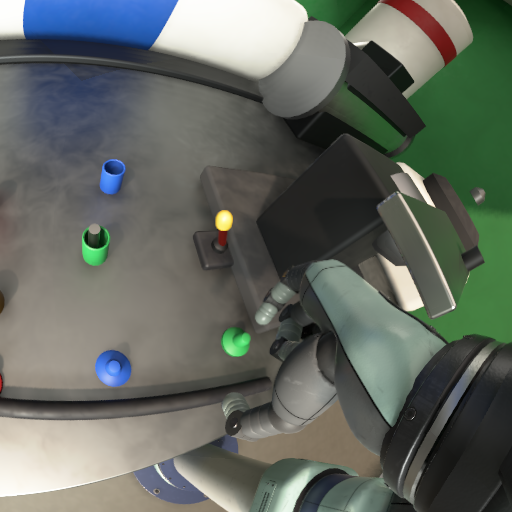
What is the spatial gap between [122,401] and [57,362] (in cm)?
9.7

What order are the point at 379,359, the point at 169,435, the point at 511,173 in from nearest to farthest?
the point at 379,359 → the point at 169,435 → the point at 511,173

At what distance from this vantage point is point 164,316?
35.0 centimetres

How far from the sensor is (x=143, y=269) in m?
0.365

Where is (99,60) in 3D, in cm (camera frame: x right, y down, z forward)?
(-45.2, -56.5, 49.9)

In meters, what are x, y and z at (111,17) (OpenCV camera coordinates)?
(-0.403, -0.665, 0.419)

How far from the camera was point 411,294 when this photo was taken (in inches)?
27.44

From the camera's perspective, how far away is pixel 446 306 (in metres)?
0.176

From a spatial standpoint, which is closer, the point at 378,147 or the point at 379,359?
the point at 379,359

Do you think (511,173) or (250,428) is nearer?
(250,428)

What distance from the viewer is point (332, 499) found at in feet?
0.839

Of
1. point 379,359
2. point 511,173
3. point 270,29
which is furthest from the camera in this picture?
point 511,173

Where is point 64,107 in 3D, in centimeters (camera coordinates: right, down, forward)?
(-42.6, -33.0, 39.7)

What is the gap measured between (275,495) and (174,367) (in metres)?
0.280

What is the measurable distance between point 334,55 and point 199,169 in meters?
0.594

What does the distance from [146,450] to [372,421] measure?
319 mm

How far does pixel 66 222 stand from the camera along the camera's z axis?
320 mm

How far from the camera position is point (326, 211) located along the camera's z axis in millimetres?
360

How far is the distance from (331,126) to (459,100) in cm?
177.5

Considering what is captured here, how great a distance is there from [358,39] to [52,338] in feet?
5.443

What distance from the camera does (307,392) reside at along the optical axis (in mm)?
91

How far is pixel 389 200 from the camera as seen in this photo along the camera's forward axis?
21.2 centimetres

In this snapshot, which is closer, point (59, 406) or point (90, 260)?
point (59, 406)
